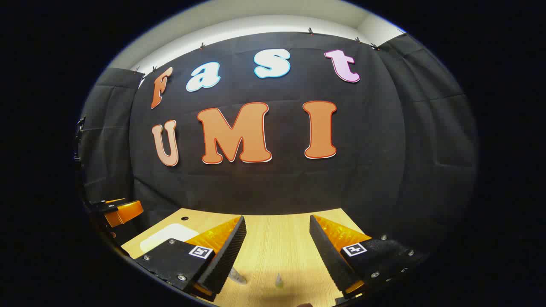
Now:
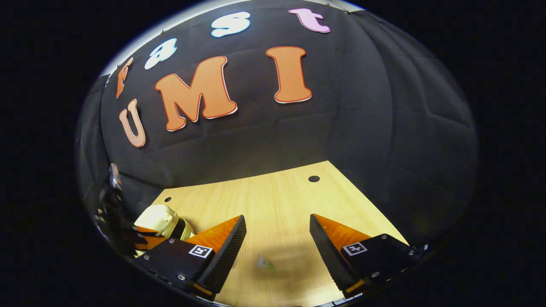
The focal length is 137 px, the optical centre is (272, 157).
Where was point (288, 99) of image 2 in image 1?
[316, 156]
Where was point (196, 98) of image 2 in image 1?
[236, 140]
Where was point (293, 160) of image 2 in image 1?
[310, 206]
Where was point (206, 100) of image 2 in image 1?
[245, 145]
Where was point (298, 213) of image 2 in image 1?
[309, 248]
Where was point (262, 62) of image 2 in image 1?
[298, 115]
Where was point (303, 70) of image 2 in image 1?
[332, 128]
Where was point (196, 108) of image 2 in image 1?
[235, 150]
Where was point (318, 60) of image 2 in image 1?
[346, 116]
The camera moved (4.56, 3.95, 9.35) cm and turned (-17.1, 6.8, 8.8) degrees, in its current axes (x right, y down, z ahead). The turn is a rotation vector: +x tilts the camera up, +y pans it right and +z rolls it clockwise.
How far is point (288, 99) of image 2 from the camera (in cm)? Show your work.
In image 1: (316, 156)
Lens distortion: too large to triangulate
Depth by eye ≈ 50.9 cm
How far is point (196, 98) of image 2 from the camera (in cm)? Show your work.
In image 1: (236, 140)
Lens distortion: too large to triangulate
Depth by eye ≈ 44.5 cm
